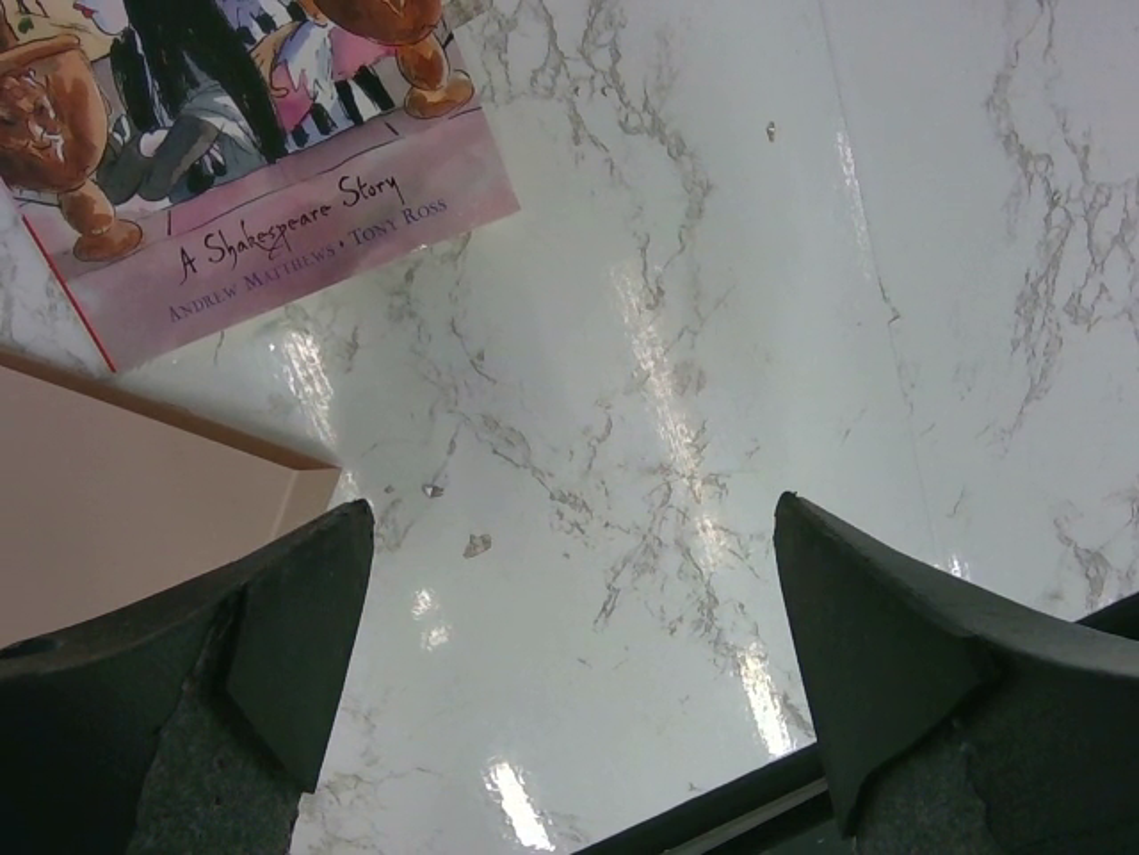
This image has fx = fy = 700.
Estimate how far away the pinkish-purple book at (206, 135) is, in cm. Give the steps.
Physical size: about 12.6 cm
Opposite edges: (22, 210), (451, 36)
Size in the image = sqrt((451 - 22)^2 + (210 - 36)^2) = 463 px
Depth = focal length * physical size / size in the image = 700 * 12.6 / 463 = 19.0 cm
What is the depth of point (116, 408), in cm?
19.6
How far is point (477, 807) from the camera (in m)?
0.265
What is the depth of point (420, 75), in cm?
18.7
